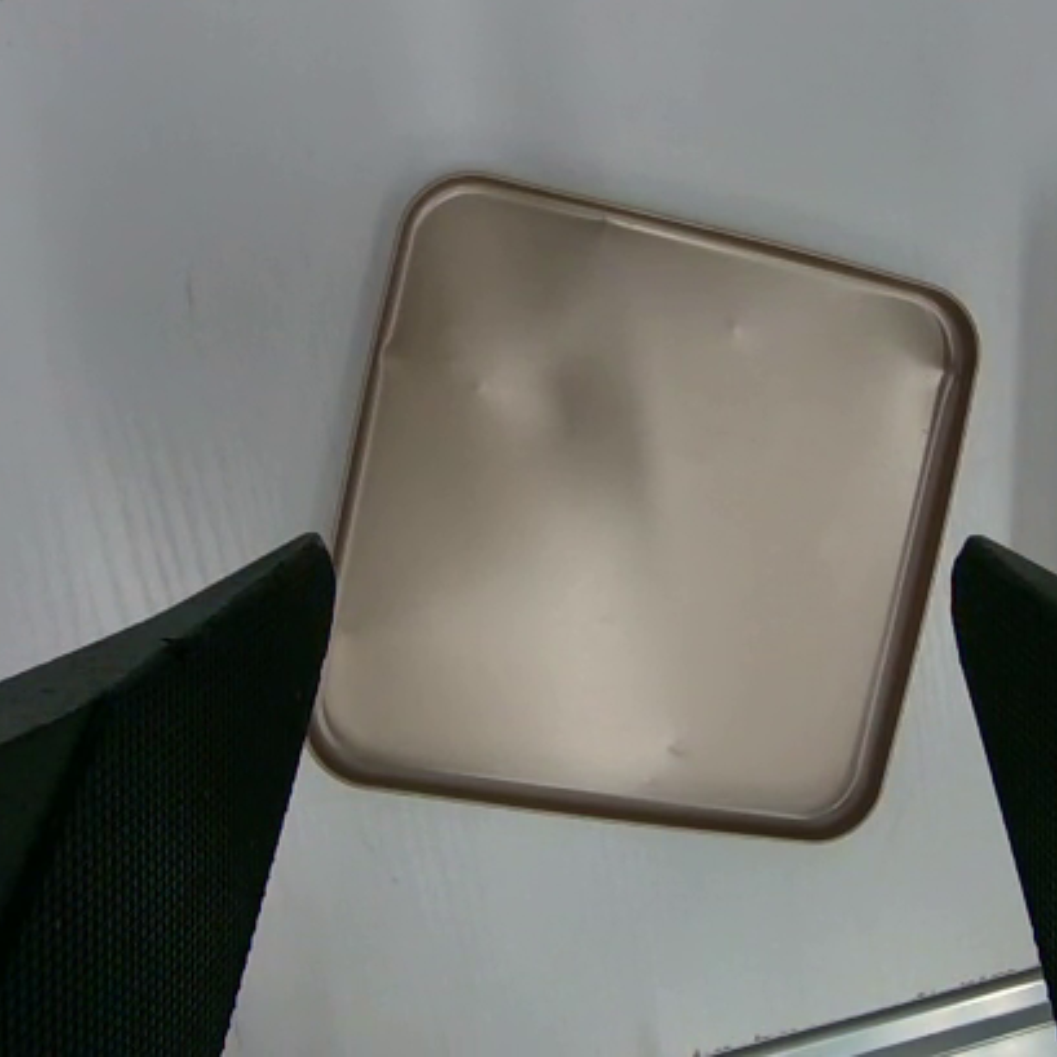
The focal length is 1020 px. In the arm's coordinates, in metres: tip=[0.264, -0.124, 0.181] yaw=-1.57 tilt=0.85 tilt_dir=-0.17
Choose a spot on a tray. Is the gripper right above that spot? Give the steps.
Tray: pixel (657, 448)
Going straight down, the gripper lands at: (543, 479)
Error right in the picture ≈ 0.036 m
Error up in the picture ≈ 0.010 m
Picture right, in the arm's axes = (cos(yaw), sin(yaw)) = (cos(-1.57), sin(-1.57)) = (0.001, -1.000)
Picture up, in the arm's axes = (-sin(yaw), cos(yaw)) = (1.000, 0.001)
Move = error right * picture right + error up * picture up = 0.036 * (0.001, -1.000) + 0.010 * (1.000, 0.001) = (0.010, -0.036) m
Target = tip + move = (0.264, -0.124) + (0.010, -0.036) = (0.274, -0.160) m
Length of the move = sqrt(0.010^2 + (-0.036)^2) = 0.037 m
Lined up (within 0.02 m)? 0.037 >= 0.02, so no
